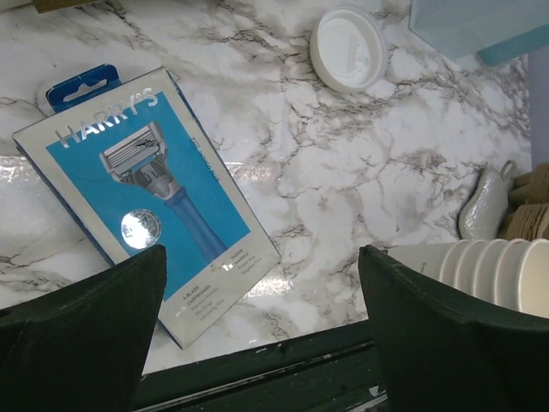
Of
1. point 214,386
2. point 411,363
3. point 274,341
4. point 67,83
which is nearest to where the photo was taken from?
point 411,363

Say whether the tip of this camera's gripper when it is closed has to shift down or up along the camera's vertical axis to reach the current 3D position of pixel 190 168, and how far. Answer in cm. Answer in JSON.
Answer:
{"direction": "up", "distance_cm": 5.2}

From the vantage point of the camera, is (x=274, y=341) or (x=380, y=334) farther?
(x=274, y=341)

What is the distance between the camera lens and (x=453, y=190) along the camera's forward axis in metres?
0.513

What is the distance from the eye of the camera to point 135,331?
0.115 meters

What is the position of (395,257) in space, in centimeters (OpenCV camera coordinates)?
(13.1, 5.3, 36.9)

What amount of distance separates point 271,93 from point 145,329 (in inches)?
10.95

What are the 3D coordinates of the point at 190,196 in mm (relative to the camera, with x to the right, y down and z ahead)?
(-68, -11, 267)

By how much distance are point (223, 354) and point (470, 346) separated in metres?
0.283

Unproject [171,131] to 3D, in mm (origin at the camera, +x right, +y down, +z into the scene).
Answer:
(-82, -61, 259)

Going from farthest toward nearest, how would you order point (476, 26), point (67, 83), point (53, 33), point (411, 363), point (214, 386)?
point (476, 26) → point (214, 386) → point (53, 33) → point (67, 83) → point (411, 363)

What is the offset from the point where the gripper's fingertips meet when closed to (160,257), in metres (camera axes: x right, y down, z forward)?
(-0.042, 0.001, -0.009)

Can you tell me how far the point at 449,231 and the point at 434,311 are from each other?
1.584ft

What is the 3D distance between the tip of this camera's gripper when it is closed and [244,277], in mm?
145

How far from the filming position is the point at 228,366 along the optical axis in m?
0.314

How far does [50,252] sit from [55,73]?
5.19 inches

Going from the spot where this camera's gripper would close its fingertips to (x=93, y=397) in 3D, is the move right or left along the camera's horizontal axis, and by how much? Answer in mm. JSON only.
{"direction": "left", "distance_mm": 43}

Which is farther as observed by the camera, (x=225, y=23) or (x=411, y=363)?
(x=225, y=23)

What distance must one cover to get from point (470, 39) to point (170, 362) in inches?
21.88

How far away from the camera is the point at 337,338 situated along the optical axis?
1.271 feet

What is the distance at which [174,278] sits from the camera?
25.7 cm

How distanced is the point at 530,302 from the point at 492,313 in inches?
9.48

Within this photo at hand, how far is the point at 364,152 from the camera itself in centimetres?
41.4

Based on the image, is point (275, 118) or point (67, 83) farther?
point (275, 118)

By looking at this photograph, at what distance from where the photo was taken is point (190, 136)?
0.267 meters

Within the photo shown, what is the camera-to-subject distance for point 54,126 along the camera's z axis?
21.7 cm

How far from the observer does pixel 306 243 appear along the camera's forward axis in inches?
14.27
